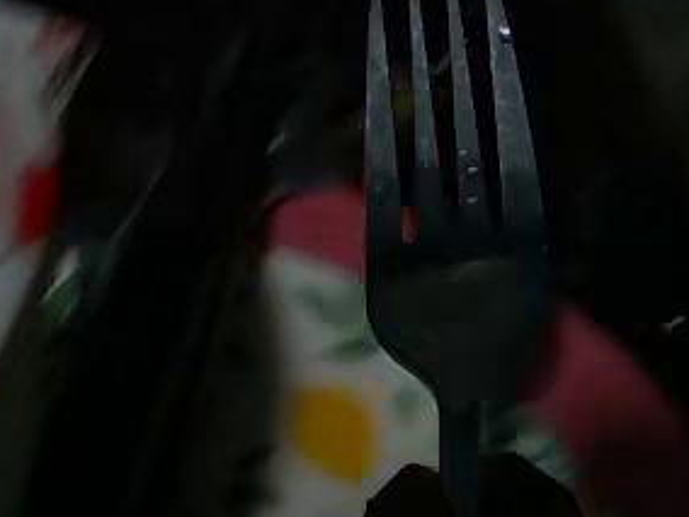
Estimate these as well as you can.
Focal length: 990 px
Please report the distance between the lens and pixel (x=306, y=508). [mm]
Estimated at 140 mm.
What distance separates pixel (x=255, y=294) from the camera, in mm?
Depth: 155 mm.
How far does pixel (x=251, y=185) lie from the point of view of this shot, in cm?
Estimated at 19.0 cm.
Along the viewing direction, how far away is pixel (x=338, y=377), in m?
Its depth is about 0.147 m.
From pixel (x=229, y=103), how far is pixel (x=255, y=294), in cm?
The distance is about 7.1 cm.
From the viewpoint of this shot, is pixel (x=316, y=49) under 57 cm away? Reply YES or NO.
YES
